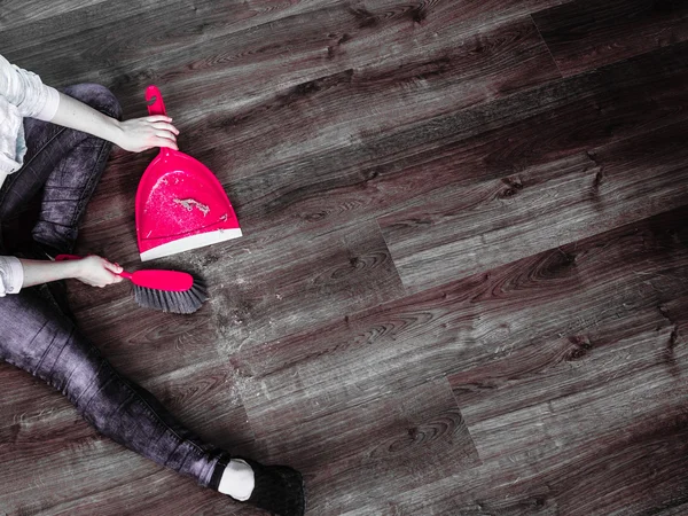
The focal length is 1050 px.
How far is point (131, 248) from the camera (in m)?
2.072
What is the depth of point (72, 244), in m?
2.037
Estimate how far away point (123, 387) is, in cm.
189.4
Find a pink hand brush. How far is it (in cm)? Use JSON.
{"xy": [162, 288], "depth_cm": 200.4}
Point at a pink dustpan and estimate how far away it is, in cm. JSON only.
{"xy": [180, 201], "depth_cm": 204.9}
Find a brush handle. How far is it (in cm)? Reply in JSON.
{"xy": [150, 278], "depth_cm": 198.8}
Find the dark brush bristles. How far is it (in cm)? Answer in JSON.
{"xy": [172, 298], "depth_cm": 201.5}
